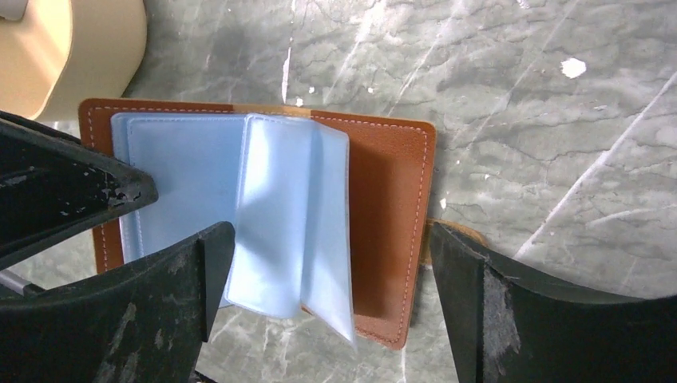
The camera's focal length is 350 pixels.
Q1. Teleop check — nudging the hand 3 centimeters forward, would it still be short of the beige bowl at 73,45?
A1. Yes.

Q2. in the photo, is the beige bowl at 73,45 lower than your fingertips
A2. No.

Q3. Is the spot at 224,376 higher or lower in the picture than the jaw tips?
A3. Lower.

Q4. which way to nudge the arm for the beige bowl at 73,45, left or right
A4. Left.

